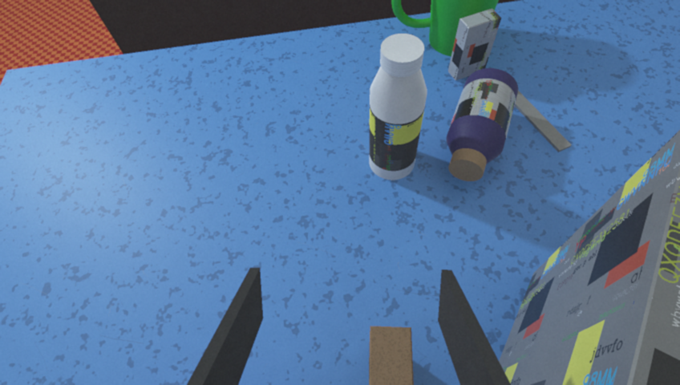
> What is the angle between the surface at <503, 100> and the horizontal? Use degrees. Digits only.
30
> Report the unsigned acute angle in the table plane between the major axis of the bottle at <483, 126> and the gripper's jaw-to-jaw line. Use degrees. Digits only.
69
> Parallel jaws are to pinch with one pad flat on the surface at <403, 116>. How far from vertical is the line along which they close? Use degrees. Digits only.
90
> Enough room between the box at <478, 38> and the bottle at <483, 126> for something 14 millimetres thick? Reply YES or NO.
YES
